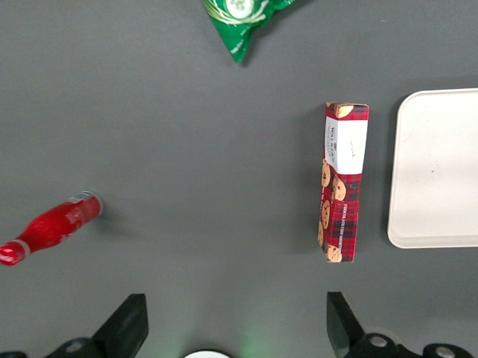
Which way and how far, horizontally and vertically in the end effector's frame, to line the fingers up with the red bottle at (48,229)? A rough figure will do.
28 centimeters to the left, 4 centimeters down
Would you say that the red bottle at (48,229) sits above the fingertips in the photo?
yes
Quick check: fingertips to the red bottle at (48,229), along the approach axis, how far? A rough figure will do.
27 centimeters
